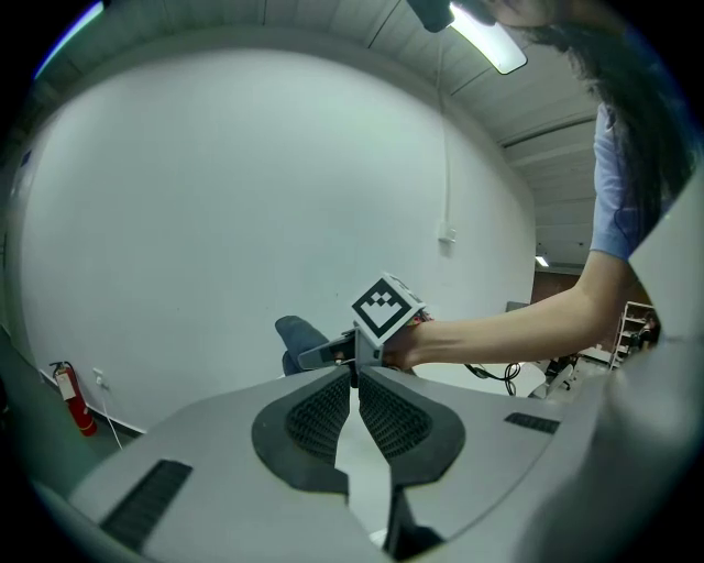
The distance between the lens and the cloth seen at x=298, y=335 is 10.5 inches.
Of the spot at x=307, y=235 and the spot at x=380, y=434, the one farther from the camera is the spot at x=307, y=235.
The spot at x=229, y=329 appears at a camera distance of 19.3 inches.
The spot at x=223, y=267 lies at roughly 18.4 inches from the camera.
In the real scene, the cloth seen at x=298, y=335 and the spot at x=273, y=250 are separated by 14.7 inches, point to point.
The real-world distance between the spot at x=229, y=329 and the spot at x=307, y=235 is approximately 16.9 inches.
